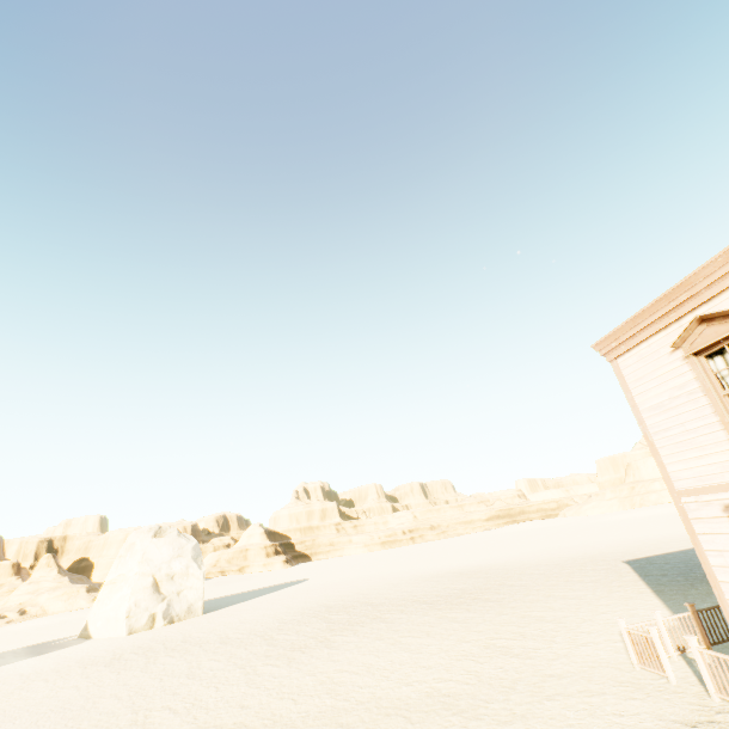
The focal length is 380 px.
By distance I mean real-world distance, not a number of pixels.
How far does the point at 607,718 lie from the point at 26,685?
74.7 feet

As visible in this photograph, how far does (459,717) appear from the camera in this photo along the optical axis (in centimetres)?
821

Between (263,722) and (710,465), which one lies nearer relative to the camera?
(710,465)

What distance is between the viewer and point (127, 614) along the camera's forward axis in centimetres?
2649

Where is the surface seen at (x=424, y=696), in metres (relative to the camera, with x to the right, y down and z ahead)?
(1.48, 8.17, 9.50)

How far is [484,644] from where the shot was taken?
12.6m

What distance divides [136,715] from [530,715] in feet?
36.2

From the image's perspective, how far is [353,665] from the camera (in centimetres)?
1264

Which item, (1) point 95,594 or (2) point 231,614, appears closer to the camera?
(2) point 231,614

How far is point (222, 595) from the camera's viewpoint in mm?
42712

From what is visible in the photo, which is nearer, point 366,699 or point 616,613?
point 366,699

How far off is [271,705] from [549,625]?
9.49 m

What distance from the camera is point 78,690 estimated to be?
14.8 m

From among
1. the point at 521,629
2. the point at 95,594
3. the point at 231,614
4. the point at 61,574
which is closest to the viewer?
the point at 521,629

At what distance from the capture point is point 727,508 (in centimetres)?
671

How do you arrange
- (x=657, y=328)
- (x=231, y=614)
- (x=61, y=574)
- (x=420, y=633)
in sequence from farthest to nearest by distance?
(x=61, y=574), (x=231, y=614), (x=420, y=633), (x=657, y=328)

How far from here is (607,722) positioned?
718cm

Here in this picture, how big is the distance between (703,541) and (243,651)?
17.5 meters

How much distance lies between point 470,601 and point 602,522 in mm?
56297

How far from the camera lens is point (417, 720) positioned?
839cm

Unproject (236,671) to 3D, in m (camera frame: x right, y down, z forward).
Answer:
(-4.69, 11.18, 14.03)

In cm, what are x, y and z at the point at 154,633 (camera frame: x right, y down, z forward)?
(-1354, 1739, 2478)

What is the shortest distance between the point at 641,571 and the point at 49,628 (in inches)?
2021
